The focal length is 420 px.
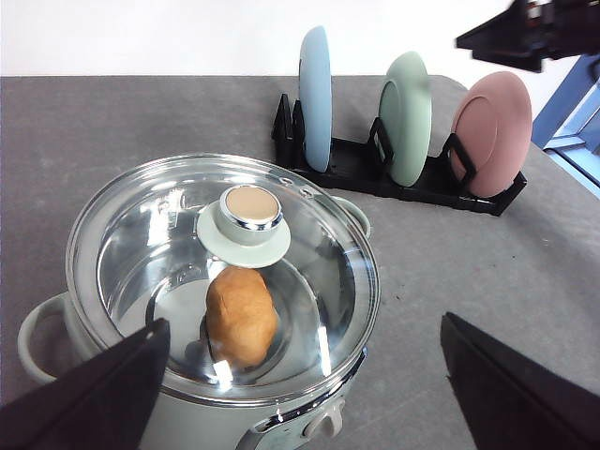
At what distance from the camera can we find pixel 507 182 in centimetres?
67.5

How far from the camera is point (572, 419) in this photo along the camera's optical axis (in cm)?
7.4

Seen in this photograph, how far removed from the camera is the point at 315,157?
601mm

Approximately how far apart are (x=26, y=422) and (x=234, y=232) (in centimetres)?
22.8

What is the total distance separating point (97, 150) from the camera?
585 mm

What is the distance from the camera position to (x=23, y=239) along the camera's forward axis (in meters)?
0.46

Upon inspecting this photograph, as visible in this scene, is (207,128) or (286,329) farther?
(207,128)

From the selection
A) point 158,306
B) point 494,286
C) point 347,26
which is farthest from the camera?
point 347,26

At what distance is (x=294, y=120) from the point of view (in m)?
0.63

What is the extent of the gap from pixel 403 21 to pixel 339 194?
1.680 ft

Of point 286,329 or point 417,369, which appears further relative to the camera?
point 417,369

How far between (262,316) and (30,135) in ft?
1.44

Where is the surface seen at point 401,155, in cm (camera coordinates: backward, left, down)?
(-62.5, -13.1, -10.2)

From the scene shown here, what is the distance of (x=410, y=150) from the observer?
0.61 meters

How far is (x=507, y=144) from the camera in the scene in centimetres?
63.1

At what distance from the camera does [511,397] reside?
90 millimetres

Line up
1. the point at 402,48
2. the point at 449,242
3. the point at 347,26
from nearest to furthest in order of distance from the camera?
the point at 449,242 < the point at 347,26 < the point at 402,48

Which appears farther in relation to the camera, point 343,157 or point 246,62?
point 246,62

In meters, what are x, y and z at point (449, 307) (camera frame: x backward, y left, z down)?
(-0.571, -0.184, 0.111)

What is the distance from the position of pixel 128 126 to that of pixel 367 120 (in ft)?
1.49

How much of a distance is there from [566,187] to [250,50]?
2.351 feet

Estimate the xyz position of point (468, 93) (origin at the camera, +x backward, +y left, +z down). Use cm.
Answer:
(-71.9, -26.2, -22.1)

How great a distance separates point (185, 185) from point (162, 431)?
0.692ft
